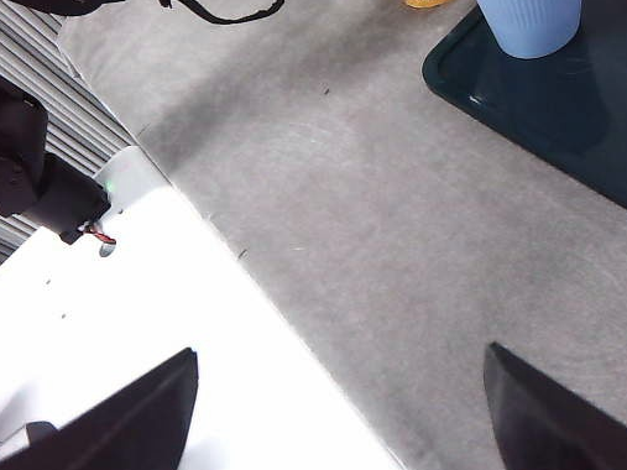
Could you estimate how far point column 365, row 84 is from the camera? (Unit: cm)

46.1

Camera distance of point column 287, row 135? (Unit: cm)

47.8

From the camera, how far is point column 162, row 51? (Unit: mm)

635

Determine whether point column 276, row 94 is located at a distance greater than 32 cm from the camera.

yes

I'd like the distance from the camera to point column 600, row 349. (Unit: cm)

29.0

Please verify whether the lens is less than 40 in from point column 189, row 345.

yes

